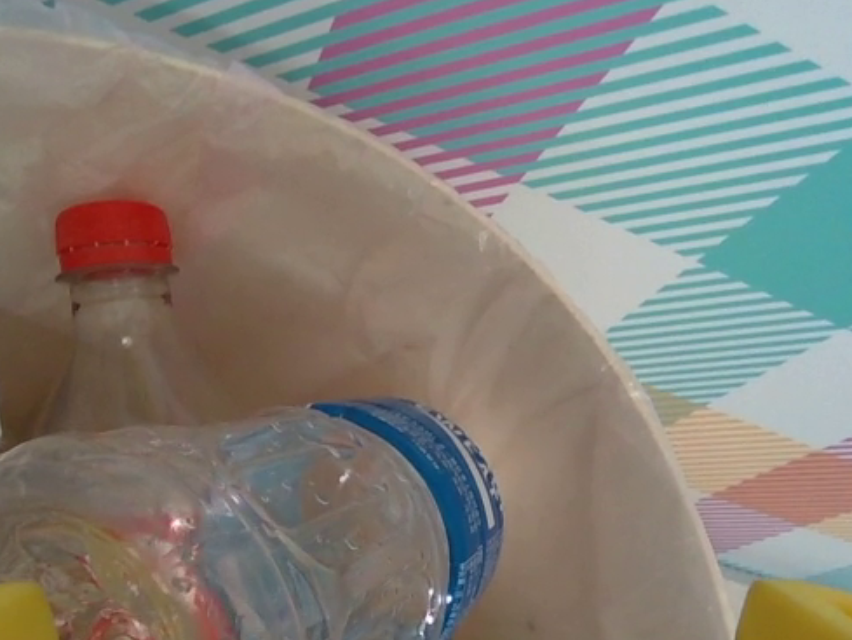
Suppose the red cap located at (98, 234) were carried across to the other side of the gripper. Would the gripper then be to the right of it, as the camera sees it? no
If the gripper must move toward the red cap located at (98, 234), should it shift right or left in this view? left
